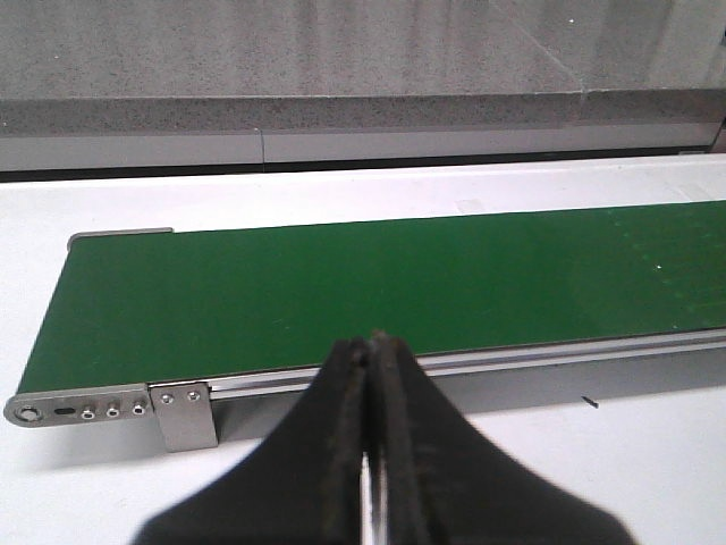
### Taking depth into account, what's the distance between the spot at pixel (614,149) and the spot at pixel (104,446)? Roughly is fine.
657 mm

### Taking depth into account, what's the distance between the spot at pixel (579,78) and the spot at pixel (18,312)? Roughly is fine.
636 mm

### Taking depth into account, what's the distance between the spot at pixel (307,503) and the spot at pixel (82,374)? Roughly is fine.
329 mm

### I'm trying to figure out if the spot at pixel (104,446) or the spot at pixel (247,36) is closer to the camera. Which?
The spot at pixel (104,446)

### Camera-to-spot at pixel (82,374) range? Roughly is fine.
343 mm

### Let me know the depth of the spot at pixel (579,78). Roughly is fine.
670 mm

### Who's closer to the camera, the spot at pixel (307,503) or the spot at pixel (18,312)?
The spot at pixel (307,503)

